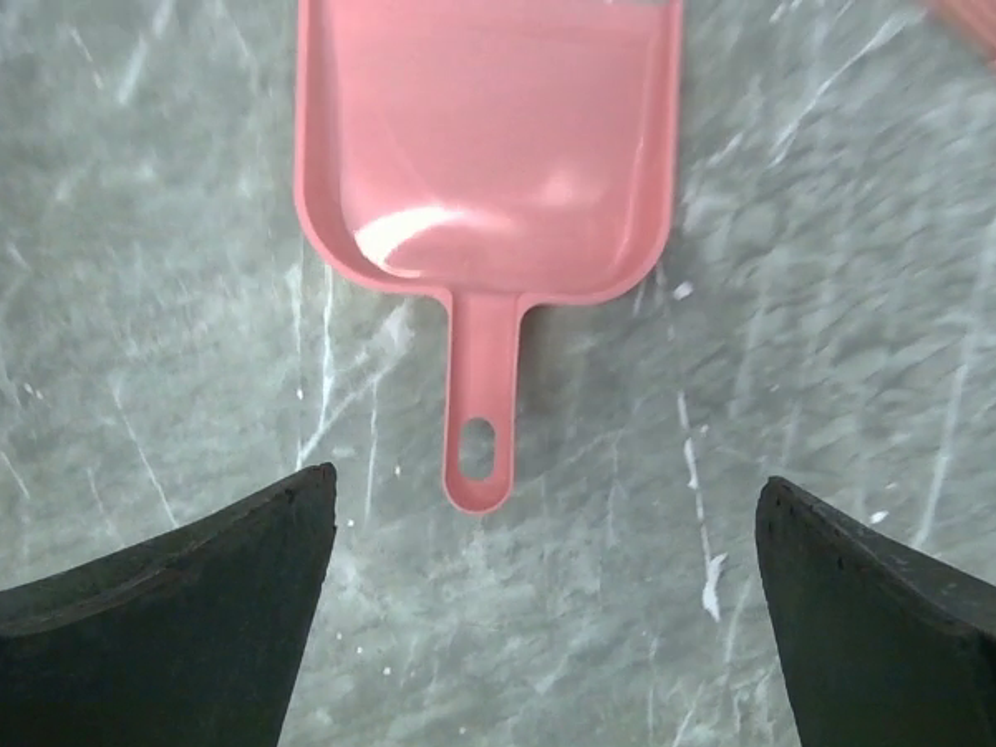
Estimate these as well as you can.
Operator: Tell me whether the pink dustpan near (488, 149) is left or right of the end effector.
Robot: Confirmed: left.
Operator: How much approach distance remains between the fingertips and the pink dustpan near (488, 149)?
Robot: Looks like 17.9cm.
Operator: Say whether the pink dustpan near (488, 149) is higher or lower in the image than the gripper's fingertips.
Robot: The pink dustpan near (488, 149) is higher in the image.
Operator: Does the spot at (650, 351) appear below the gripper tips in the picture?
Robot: No.
